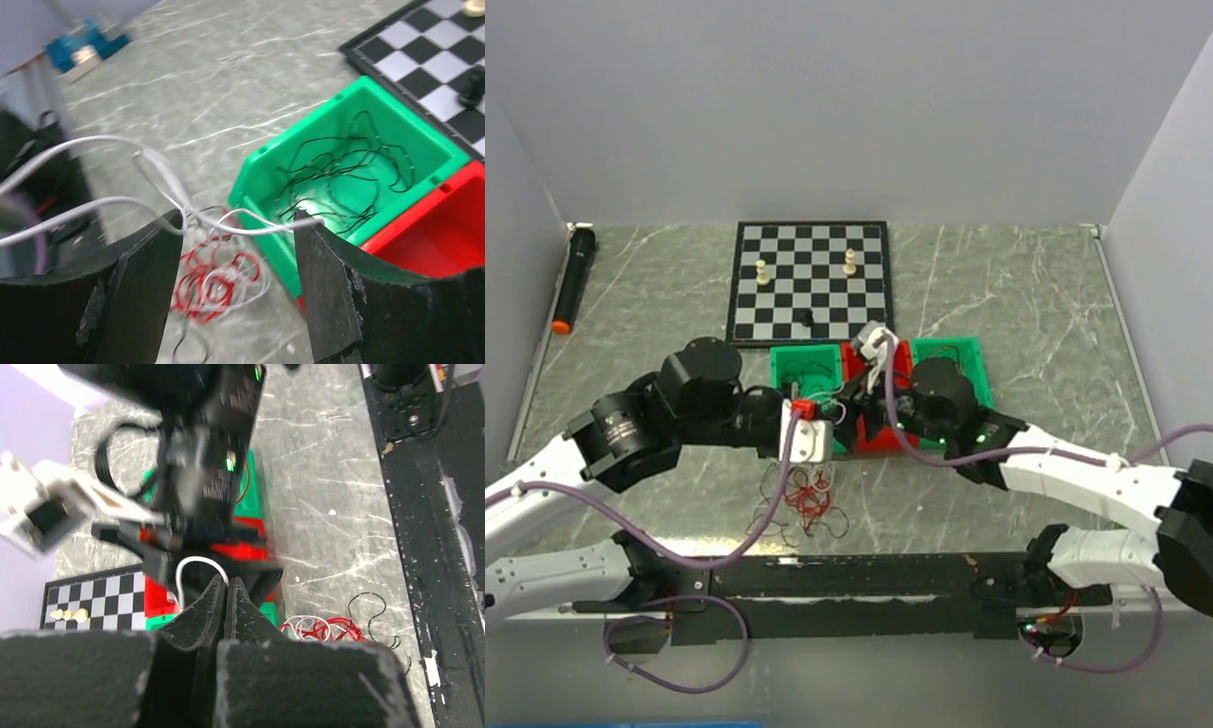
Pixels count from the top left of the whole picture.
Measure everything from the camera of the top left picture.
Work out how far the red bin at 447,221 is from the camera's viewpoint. The distance from the camera to the red bin at 447,221 is 0.283 meters.
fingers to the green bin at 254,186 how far The gap between the jaw tips and the green bin at 254,186 is about 0.157 meters.
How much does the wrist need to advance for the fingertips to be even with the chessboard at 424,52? Counting only the direction the gripper points, the chessboard at 424,52 is ahead of the jaw tips by 0.259 meters.
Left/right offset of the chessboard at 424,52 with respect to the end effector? To line the gripper up with the chessboard at 424,52, it needs to move 0.212 meters right.
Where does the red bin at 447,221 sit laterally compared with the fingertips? Taken left-right from the claw, the red bin at 447,221 is located 0.196 meters right.
